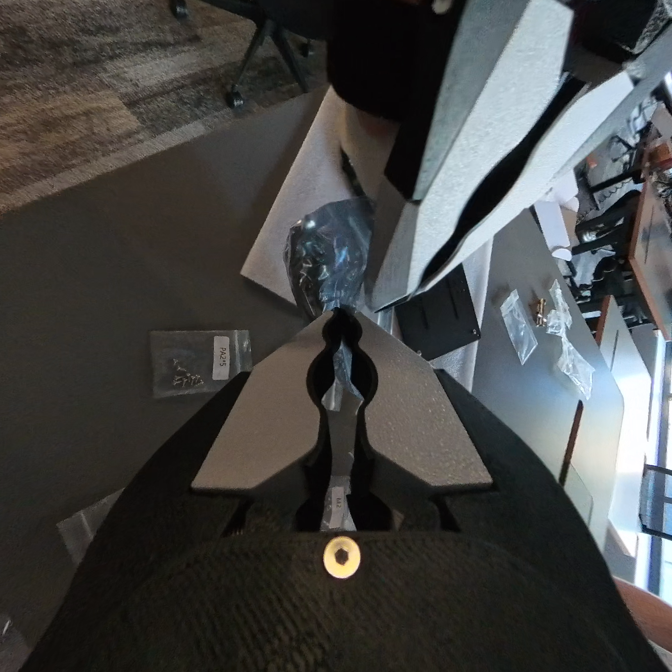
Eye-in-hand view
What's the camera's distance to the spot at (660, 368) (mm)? approx. 3536 mm
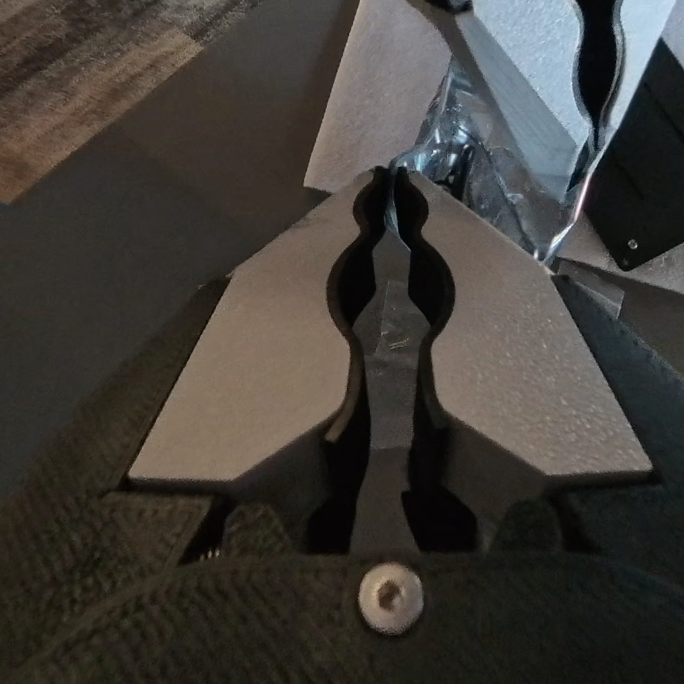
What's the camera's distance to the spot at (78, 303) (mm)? approx. 252 mm
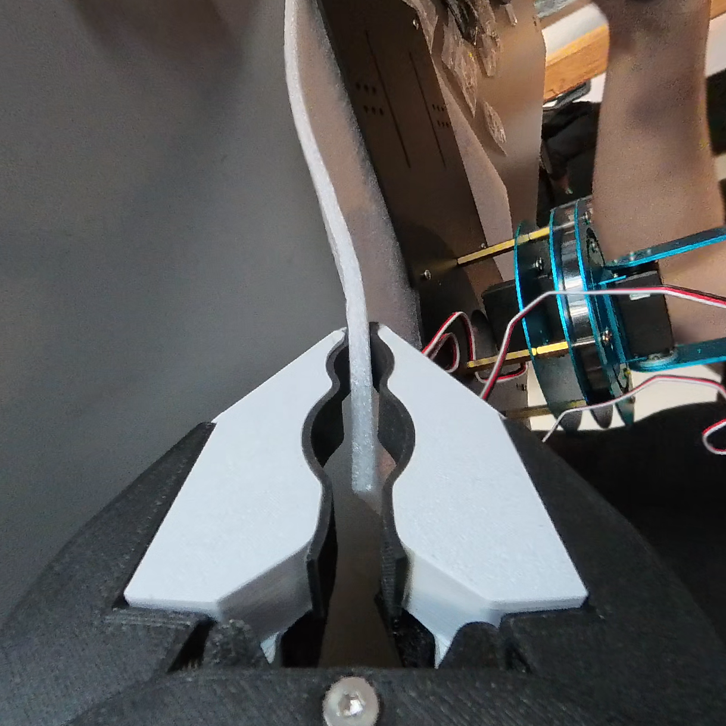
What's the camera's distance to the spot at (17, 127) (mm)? approx. 103 mm
